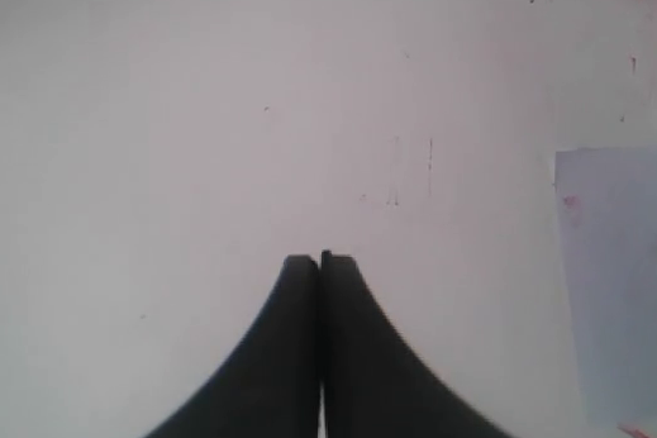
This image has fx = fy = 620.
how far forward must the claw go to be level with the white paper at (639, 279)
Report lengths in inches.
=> Roughly 7.3 inches
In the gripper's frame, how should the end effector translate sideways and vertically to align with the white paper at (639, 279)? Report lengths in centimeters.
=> Right by 17.4 centimeters, down by 11.7 centimeters
